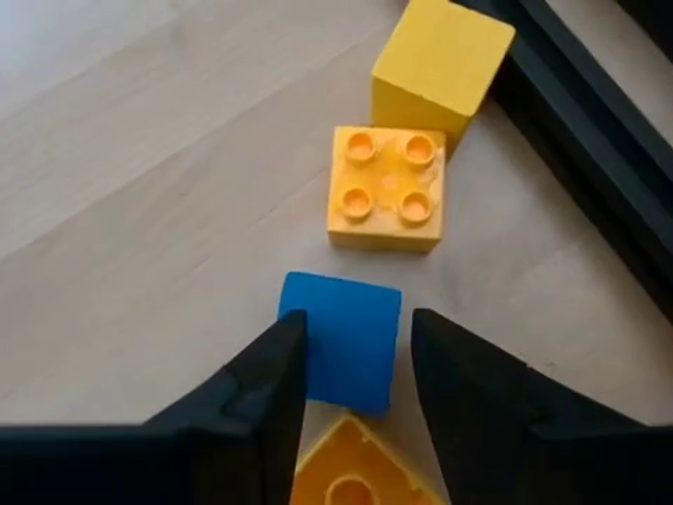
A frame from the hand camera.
Of pixel (x=128, y=246) and the blue cube at (x=342, y=337), which is a longer way from the camera?
Pixel (x=128, y=246) is further.

depth from camera for the yellow cube at (x=439, y=66)
[cm]
Around 12.5 centimetres.

Quick sanity check: the studded orange brick at (x=387, y=188) more than 7 centimetres out from the camera?
Yes

Compute the depth of pixel (x=532, y=51) in camera coordinates. [cm]
Roughly 13.6 centimetres.

What margin of depth does pixel (x=20, y=223) have over pixel (x=621, y=393) in cm?
That's about 2.0 centimetres.

I'd like the distance from the camera to pixel (x=316, y=191). [cm]
It's about 15.2 centimetres away.

